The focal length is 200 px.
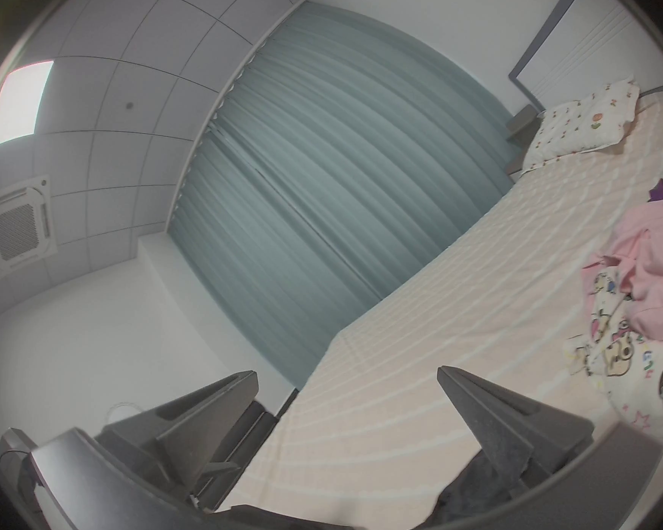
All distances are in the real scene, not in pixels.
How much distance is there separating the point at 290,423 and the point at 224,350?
1713mm

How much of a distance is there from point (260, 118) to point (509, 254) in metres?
2.041

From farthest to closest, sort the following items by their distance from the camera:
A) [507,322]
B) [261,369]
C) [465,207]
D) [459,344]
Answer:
[261,369]
[465,207]
[459,344]
[507,322]

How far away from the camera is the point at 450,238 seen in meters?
1.231

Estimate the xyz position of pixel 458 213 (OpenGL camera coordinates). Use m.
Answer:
(0.870, 0.366, -1.171)

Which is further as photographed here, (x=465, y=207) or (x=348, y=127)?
(x=348, y=127)

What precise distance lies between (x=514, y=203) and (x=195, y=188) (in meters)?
2.810

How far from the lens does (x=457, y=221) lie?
1185mm

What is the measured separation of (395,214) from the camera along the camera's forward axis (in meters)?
1.332

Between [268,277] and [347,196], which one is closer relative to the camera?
[347,196]

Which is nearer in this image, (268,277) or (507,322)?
(507,322)

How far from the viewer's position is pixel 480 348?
0.974 feet

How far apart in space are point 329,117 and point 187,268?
7.953 feet

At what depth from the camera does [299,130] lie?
1.413 metres

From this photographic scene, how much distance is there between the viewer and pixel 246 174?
5.498 feet

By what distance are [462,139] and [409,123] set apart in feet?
1.251

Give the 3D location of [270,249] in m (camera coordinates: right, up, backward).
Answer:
(-0.564, 0.146, -1.782)

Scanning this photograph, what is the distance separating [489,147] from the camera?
995mm

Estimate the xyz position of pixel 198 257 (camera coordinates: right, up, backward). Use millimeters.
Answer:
(-1687, 114, -2211)

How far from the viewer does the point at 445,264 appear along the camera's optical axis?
2.652ft

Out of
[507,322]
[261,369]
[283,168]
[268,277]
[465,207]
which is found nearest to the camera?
[507,322]

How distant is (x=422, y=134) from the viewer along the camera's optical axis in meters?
1.126

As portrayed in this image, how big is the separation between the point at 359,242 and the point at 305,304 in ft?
2.538
